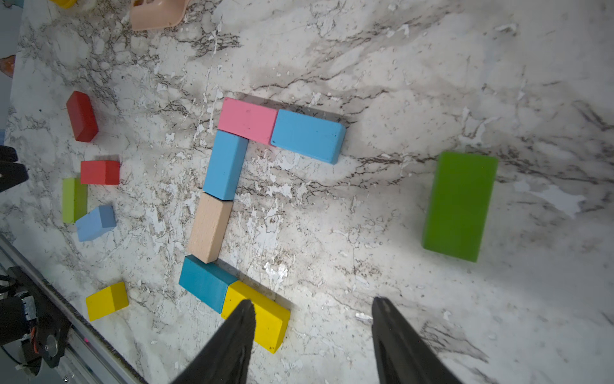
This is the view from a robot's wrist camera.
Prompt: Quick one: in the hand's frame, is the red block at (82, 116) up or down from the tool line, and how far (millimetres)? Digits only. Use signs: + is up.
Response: 41

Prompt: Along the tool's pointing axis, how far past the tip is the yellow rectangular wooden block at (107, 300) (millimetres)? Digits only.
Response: 117

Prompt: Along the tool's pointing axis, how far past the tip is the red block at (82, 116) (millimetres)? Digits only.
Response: 239

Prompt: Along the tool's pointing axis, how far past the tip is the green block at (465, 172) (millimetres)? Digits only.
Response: 61

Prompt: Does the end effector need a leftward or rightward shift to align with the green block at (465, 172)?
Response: right

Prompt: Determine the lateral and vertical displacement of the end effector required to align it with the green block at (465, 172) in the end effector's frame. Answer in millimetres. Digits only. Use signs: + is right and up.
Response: (95, 38)

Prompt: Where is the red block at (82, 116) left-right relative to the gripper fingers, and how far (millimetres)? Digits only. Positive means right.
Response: -313

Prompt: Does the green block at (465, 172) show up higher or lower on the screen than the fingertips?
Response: higher

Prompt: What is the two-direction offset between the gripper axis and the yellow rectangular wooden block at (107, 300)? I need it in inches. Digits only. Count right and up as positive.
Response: (-9.9, -5.7)

